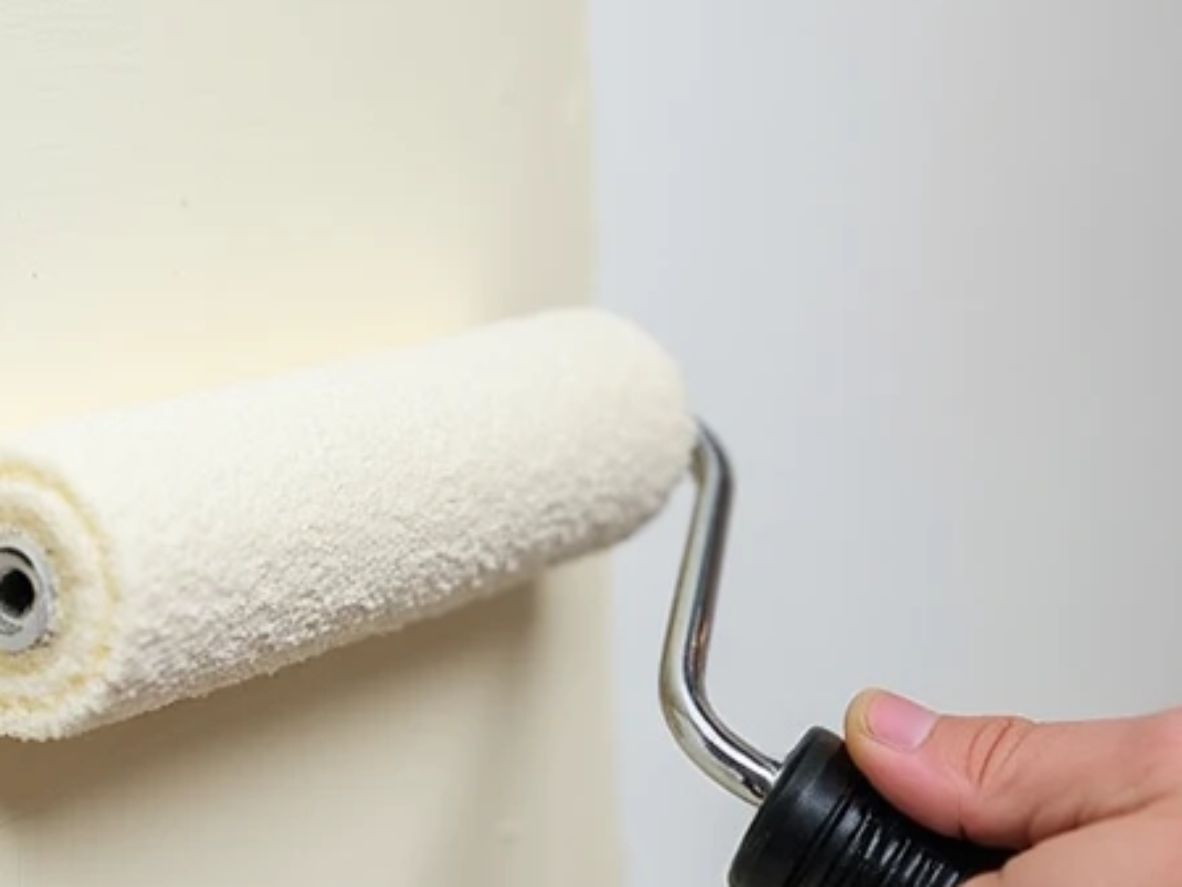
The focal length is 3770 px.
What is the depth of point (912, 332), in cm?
94.1
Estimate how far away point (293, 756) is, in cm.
76.3
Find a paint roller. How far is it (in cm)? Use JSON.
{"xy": [361, 559], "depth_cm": 69.6}
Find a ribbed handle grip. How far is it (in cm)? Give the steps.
Pixel: (843, 846)
Edge pixels: (748, 827), (1001, 867)
Span in the image = √((1001 - 748)² + (867 - 827)²) = 256 px
Actual span ≈ 4.8 cm
Distance from the camera = focal length × actual span / span in the image = 3770 × 4.8 / 256 = 70.7 cm
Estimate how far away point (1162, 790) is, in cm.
69.9
